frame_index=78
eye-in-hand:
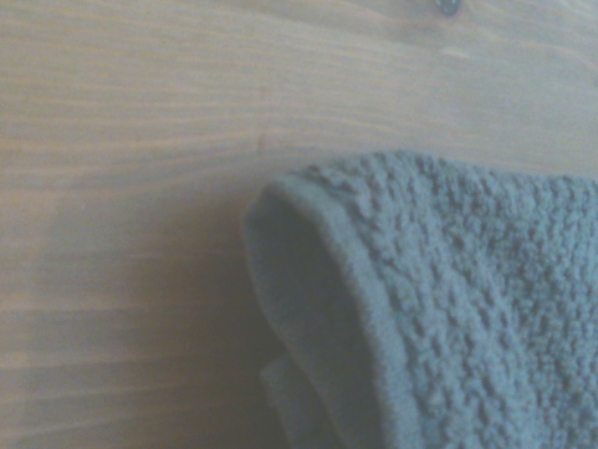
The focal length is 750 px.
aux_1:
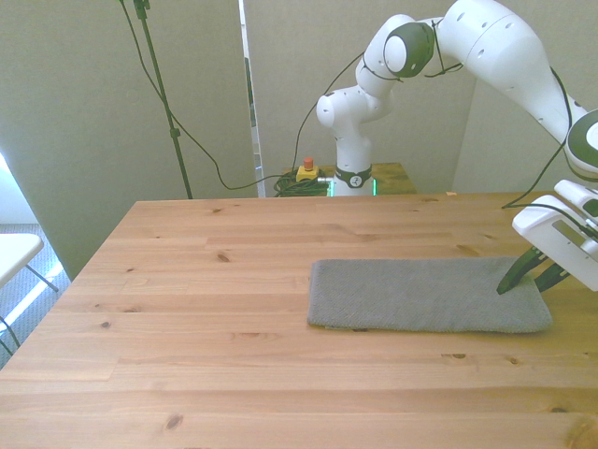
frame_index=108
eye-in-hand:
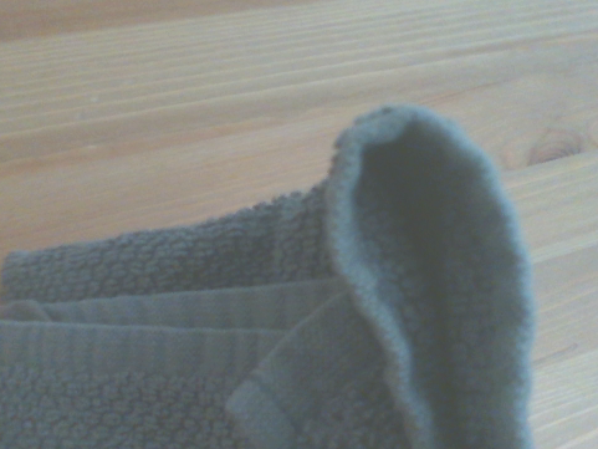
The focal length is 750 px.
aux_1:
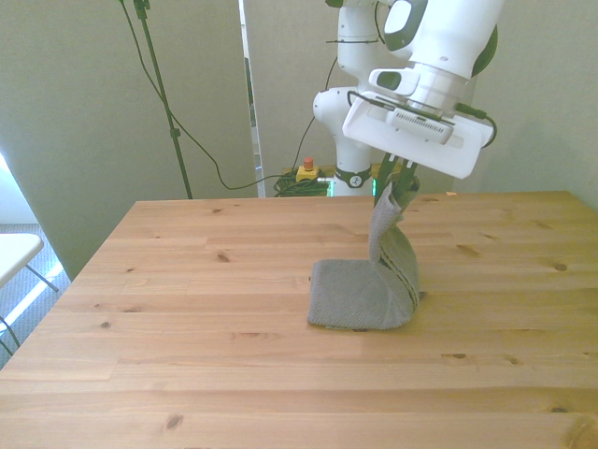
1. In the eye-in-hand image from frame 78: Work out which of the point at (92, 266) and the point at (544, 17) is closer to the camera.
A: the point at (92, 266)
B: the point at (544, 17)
A: the point at (92, 266)
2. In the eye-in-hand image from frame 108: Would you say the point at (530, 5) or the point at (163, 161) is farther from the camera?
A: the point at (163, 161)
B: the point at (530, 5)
B: the point at (530, 5)
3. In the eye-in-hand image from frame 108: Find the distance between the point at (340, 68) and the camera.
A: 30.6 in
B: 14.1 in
B: 14.1 in
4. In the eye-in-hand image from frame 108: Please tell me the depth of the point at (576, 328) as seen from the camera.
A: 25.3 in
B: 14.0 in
B: 14.0 in
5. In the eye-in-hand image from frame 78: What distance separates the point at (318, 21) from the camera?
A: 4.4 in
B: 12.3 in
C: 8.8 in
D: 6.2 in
D: 6.2 in
